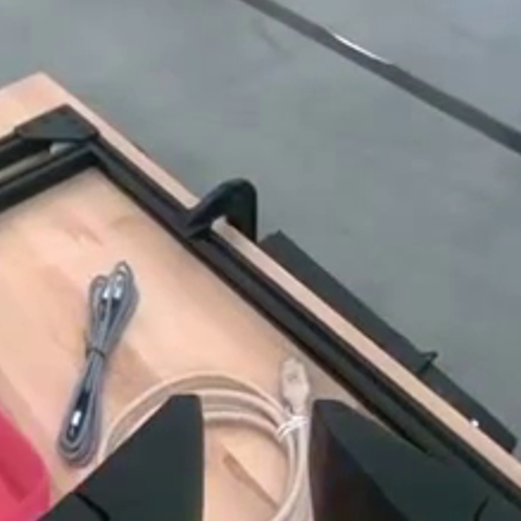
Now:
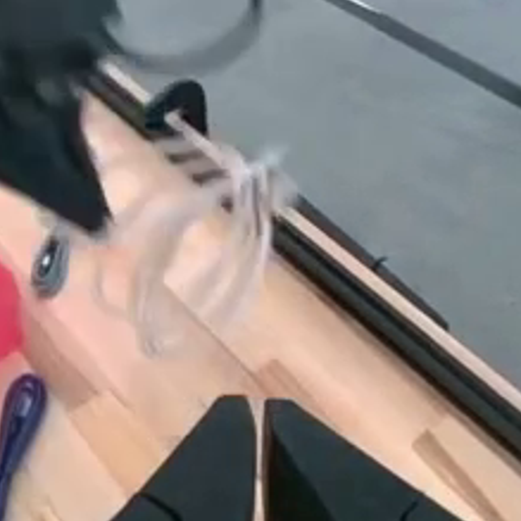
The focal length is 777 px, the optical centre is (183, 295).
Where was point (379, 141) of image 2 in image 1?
[394, 200]
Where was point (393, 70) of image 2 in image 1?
[405, 124]
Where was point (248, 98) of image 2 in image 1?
[259, 155]
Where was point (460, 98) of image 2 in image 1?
[476, 155]
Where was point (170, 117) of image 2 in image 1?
[216, 224]
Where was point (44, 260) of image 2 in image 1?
[74, 418]
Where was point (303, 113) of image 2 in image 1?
[312, 169]
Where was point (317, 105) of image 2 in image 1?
[327, 161]
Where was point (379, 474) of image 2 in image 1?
on the gripper
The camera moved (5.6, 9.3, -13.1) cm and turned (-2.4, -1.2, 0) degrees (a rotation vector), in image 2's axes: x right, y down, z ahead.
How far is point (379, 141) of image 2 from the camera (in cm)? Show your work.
In image 1: (394, 200)
Lens distortion: small
With the camera's turn undone = (394, 200) rotated by (2.4, 1.2, 0) degrees = (413, 166)
Shift in x = 413 - 379 = 34 px
Pixels from centre = 413 - 183 = 230 px
Depth = (focal length * move right - pixels from centre * move ahead) / shift = (777 * 5.6 - 230 * (-13.1)) / 34 = (4351.2 - (-3013)) / 34 = 7364.2 / 34 = 216.6 cm
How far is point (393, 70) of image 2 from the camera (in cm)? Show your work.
In image 1: (405, 124)
Lens distortion: small
With the camera's turn undone = (405, 124) rotated by (2.4, 1.2, 0) degrees = (425, 88)
Shift in x = 425 - 393 = 32 px
Pixels from centre = 425 - 183 = 242 px
Depth = (focal length * move right - pixels from centre * move ahead) / shift = (777 * 5.6 - 242 * (-13.1)) / 32 = (4351.2 - (-3170.2)) / 32 = 7521.4 / 32 = 235.0 cm
